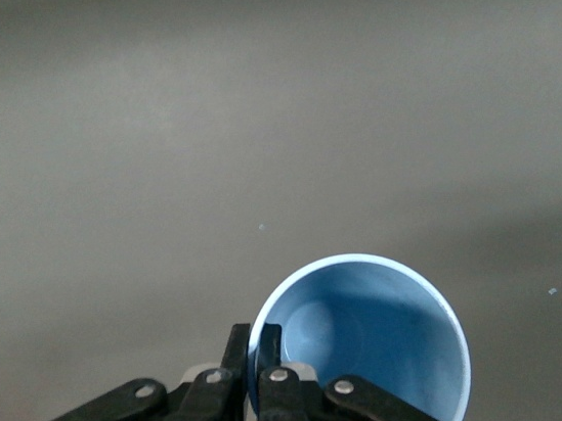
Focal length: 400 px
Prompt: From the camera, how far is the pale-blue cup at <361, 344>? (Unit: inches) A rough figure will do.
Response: 8 in

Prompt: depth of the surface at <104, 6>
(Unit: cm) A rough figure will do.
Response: 52 cm

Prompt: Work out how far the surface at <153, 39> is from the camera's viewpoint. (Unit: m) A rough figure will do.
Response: 0.52 m

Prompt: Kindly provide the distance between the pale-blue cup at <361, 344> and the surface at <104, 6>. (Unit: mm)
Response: 532 mm

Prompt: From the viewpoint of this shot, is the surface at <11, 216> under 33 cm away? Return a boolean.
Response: False

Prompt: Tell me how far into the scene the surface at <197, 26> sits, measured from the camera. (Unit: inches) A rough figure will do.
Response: 20 in

